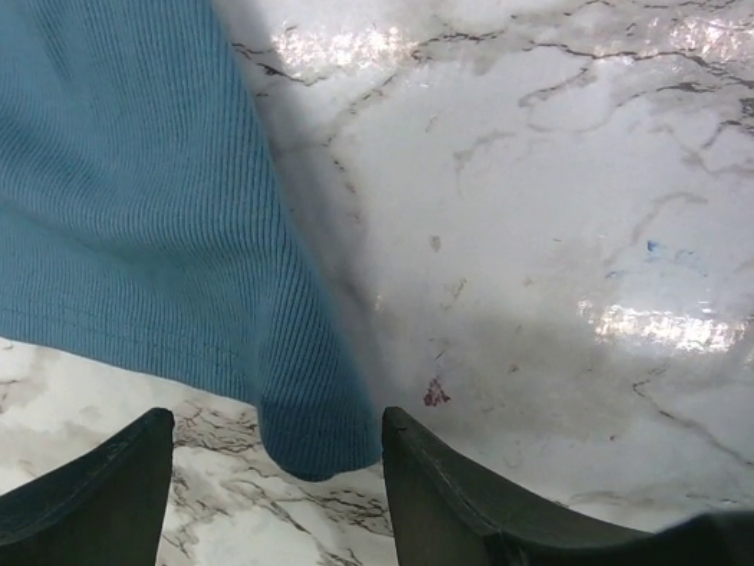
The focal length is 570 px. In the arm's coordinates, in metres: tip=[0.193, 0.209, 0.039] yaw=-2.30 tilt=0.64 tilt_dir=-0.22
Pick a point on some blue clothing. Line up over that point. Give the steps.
Blue clothing: at (56, 180)
Spot straight below the gripper: (278, 418)
Error right in the picture ≈ -0.069 m
Error up in the picture ≈ 0.062 m
Picture right, in the arm's axes = (cos(yaw), sin(yaw)) = (cos(-2.30), sin(-2.30)) = (-0.666, -0.746)
Picture up, in the arm's axes = (-sin(yaw), cos(yaw)) = (0.746, -0.666)
Move = error right × picture right + error up × picture up = -0.069 × (-0.666, -0.746) + 0.062 × (0.746, -0.666) = (0.092, 0.010) m
New position = tip + move = (0.193, 0.209) + (0.092, 0.010) = (0.285, 0.219) m
Length of the move = √(0.092² + 0.010²) = 0.093 m
Already lined up (within 0.02 m)? 0.093 ≥ 0.02, so no
